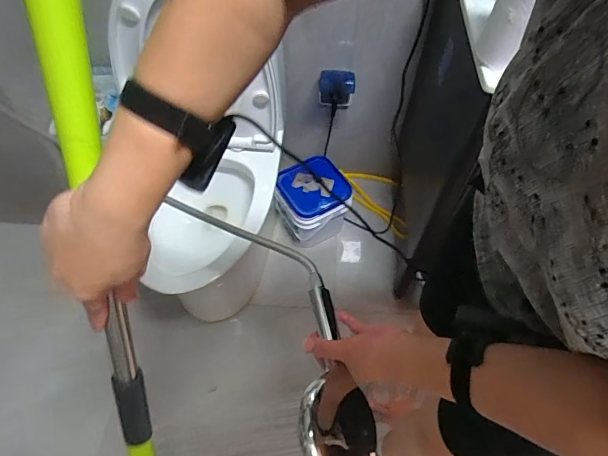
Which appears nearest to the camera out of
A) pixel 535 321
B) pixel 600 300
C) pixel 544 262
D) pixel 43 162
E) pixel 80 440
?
pixel 600 300

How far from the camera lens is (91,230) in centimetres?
31.6

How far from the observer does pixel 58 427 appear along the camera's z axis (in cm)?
122.4

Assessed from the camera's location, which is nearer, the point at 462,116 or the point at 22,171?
the point at 462,116

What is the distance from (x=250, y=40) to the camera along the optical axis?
28.6 cm

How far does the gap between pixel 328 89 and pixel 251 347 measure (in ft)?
2.720

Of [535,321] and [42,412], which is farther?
[42,412]

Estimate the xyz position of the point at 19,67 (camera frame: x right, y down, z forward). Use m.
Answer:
(-0.728, -0.411, 1.079)

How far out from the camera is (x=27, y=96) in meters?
1.120

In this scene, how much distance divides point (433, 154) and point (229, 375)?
1136 mm

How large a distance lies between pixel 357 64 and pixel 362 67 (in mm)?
29

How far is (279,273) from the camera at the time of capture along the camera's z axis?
4.577 feet

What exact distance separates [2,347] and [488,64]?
5.005ft

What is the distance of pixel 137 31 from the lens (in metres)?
0.990

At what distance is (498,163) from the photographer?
0.911ft

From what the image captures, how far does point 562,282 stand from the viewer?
0.248m

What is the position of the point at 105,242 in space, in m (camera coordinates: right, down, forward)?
(-0.152, 0.011, 0.319)

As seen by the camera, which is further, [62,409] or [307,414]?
[62,409]

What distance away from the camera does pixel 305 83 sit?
1321 mm

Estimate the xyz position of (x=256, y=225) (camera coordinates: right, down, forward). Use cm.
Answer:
(-14.8, -0.7, 128.6)

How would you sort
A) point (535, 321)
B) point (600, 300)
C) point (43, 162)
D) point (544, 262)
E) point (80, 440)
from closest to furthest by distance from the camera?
point (600, 300) → point (544, 262) → point (535, 321) → point (80, 440) → point (43, 162)

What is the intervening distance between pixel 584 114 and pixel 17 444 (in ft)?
4.874

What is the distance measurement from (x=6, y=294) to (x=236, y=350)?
2.631 feet
